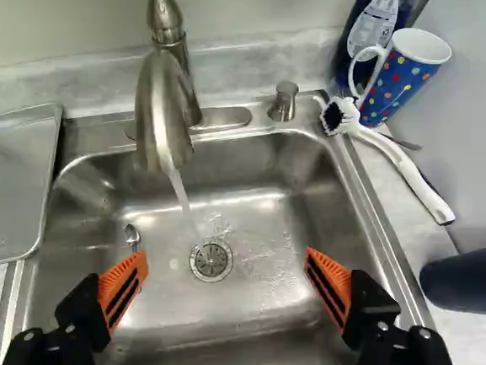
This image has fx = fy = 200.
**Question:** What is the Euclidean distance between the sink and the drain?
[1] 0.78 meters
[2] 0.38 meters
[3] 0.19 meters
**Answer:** [3]

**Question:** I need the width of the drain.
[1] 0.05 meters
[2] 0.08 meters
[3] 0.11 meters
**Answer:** [3]

